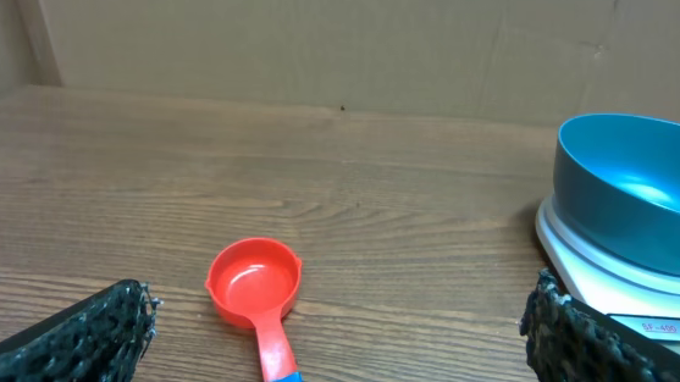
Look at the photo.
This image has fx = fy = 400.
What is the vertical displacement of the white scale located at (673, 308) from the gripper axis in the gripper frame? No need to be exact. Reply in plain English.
Moving 144 mm down aligns it.
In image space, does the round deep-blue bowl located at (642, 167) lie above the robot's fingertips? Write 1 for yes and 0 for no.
1.
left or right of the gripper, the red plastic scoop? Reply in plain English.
From what I can see, left.
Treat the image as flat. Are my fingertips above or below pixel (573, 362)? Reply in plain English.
In the image, the fingertips are above pixel (573, 362).
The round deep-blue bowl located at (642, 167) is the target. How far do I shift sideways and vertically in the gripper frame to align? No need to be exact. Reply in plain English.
You'd move 289 mm to the right and 98 mm down.
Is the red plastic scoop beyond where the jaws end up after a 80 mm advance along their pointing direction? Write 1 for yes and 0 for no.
1
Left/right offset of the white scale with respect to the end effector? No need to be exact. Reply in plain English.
That's 237 mm to the right.
